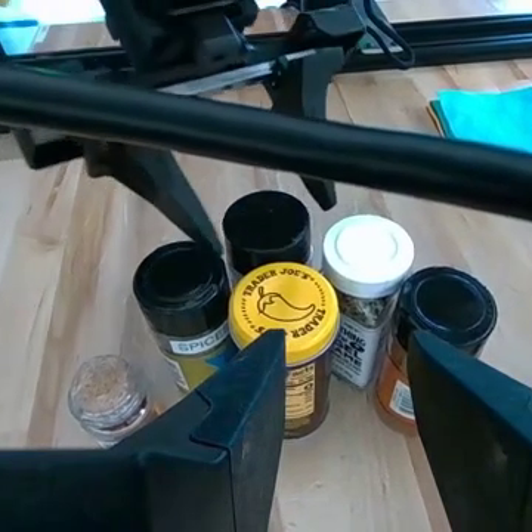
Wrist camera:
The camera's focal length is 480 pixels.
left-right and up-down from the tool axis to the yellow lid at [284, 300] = left: 2.0 centimetres / down: 3.2 centimetres
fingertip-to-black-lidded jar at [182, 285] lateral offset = left: 6.7 centimetres
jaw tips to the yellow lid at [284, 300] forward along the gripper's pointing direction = 9.9 centimetres
